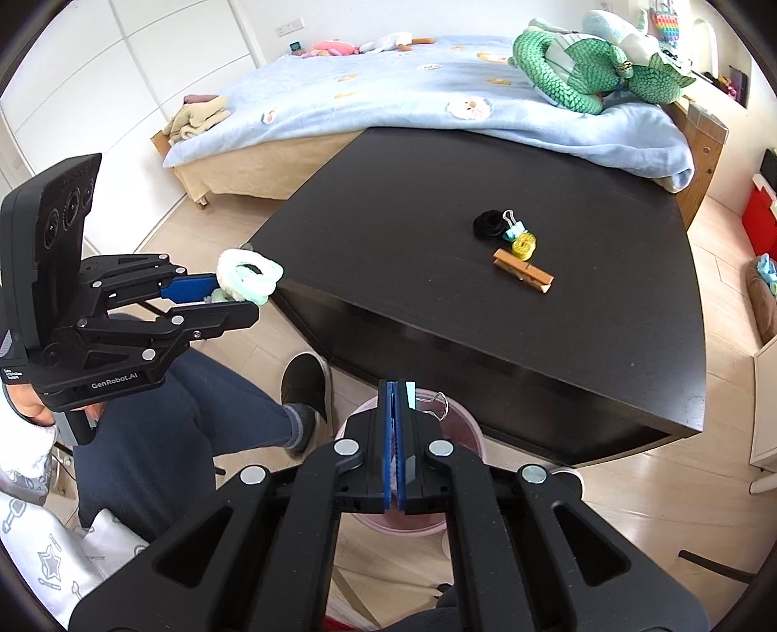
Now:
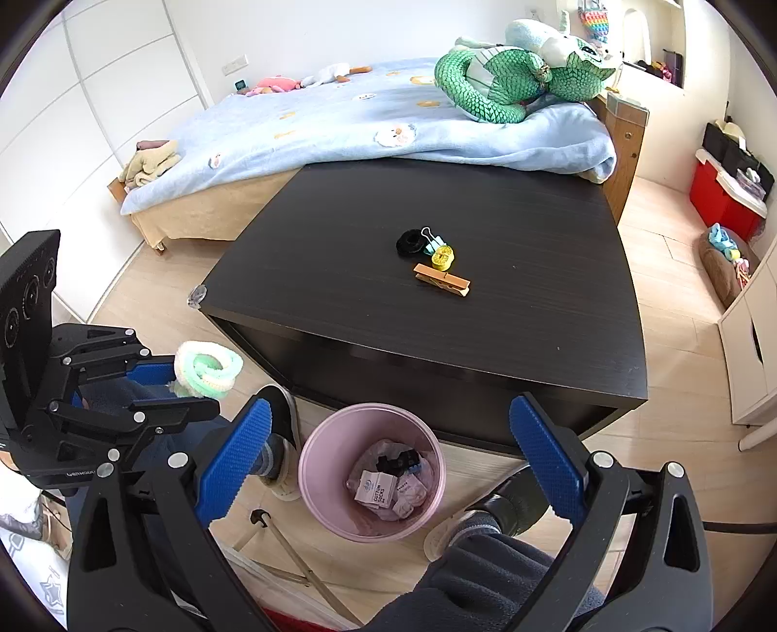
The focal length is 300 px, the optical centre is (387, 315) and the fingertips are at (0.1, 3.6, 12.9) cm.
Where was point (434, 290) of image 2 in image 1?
[513, 281]
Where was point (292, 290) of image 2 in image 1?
[351, 259]
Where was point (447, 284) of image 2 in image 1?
[529, 276]
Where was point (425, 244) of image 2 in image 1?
[505, 229]
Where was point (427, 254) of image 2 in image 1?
[506, 239]
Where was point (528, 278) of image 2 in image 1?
[607, 283]
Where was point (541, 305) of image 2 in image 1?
[617, 314]
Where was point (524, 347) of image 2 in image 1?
[598, 357]
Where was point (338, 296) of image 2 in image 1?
[404, 273]
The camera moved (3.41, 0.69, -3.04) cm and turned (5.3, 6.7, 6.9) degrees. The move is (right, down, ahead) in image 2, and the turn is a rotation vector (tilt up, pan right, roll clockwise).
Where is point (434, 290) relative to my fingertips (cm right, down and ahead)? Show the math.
Match in image 1: (513, 281)
Lens distortion: too large to triangulate
Depth ~ 31.3 cm
Right of the camera = (x - centre x) * depth / focal length = (434 - 387) * 31.3 / 300 = 4.9 cm
Down from the camera = (y - centre y) * depth / focal length = (290 - 315) * 31.3 / 300 = -2.6 cm
From the fingertips = (right, down, depth) - fingertips = (4.9, -2.6, 31.3) - (0.1, 3.6, 12.9) = (4.8, -6.2, 18.4) cm
Between the fingers? no
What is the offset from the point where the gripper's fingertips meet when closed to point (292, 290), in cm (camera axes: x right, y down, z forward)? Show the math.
Match in image 1: (351, 259)
Lens distortion: too large to triangulate
Depth ~ 35.2 cm
Right of the camera ~ -11.7 cm
Down from the camera ~ -3.0 cm
From the fingertips = (right, down, depth) - fingertips = (-11.7, -3.0, 35.2) - (0.1, 3.6, 12.9) = (-11.8, -6.6, 22.3) cm
Between the fingers? no
